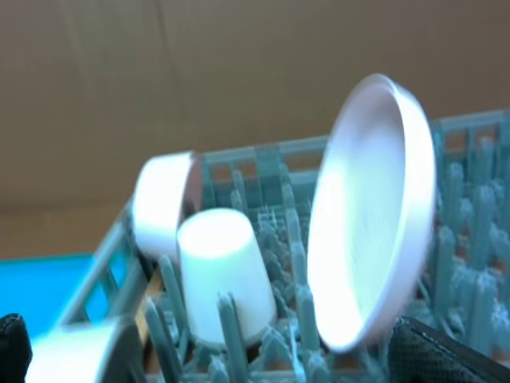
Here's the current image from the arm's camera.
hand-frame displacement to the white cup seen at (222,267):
Right: 10mm, then down: 84mm, then forward: 150mm.
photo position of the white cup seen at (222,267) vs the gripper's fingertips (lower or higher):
Higher.
